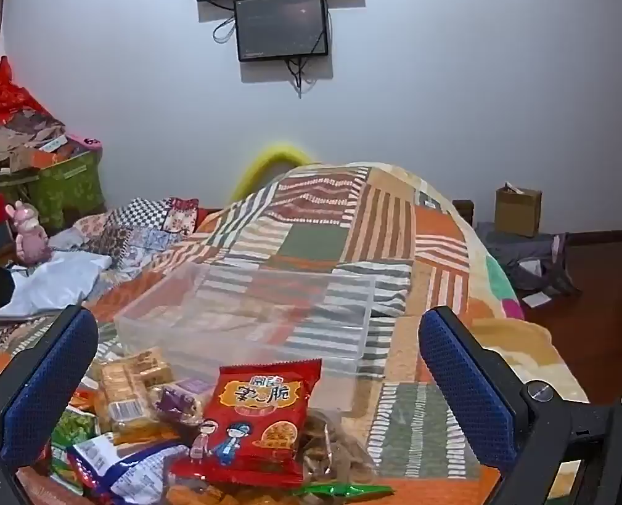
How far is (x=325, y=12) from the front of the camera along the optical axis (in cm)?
139.0

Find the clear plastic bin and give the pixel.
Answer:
(256, 308)

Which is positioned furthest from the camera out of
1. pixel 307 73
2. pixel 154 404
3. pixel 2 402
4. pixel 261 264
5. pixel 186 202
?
pixel 307 73

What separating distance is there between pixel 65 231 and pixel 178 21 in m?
1.107

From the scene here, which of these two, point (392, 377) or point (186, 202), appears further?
point (186, 202)

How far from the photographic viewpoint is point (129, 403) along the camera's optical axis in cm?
25.9

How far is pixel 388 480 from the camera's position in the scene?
0.858ft

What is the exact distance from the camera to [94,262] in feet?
3.175

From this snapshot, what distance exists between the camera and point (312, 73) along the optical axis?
1.566 m

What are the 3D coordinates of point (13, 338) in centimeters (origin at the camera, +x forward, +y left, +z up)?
(45.2, 45.3, -15.3)

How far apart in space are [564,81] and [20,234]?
7.895ft

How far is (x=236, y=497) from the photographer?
0.224 meters

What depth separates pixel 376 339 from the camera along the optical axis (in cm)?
45.9

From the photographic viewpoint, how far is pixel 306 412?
272mm

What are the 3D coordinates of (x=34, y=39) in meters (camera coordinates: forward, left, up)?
(1.502, 1.564, 1.201)

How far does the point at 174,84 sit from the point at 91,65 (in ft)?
1.711

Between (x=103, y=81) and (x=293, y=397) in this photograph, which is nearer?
(x=293, y=397)

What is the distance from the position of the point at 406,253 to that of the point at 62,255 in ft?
3.270
